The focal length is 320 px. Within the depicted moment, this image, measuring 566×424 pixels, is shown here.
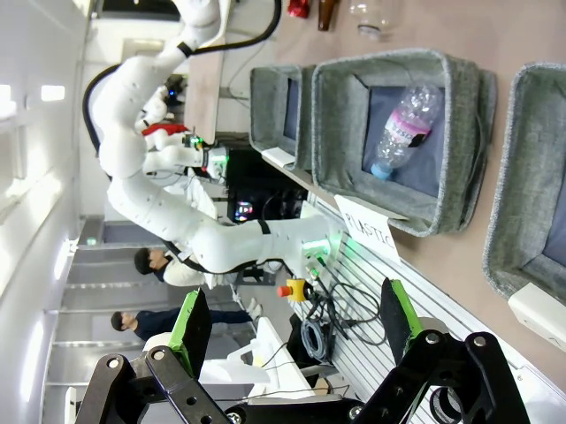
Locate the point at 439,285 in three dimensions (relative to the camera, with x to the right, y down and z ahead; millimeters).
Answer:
(230, 100, 432)

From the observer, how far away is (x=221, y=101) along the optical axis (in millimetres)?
1784

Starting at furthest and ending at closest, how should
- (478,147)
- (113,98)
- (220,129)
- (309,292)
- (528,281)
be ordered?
(220,129) > (309,292) > (113,98) > (478,147) > (528,281)

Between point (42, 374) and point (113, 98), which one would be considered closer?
point (113, 98)

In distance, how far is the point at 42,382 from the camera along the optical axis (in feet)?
7.706

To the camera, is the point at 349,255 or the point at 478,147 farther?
the point at 349,255

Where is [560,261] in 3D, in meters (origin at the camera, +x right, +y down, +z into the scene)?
(0.305, 0.048, 0.258)

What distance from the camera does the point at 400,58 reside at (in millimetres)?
358

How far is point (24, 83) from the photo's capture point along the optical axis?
7.882 ft

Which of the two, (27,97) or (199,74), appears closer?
(199,74)

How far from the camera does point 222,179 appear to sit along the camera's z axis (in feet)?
6.377

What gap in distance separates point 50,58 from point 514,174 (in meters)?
4.613

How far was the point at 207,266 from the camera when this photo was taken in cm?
78.1

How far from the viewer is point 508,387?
66 mm

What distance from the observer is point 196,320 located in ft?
0.409

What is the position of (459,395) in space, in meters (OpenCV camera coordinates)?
(0.061, 0.061, 0.088)

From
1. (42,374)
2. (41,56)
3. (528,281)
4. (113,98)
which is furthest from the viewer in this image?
(41,56)

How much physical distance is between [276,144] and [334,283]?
427 mm

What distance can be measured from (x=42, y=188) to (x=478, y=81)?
4279 mm

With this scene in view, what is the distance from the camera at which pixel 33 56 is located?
248.1 cm

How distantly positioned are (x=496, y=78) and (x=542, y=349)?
1.123 ft

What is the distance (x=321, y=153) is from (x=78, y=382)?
347.7 cm

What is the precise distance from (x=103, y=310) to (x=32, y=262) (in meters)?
1.059
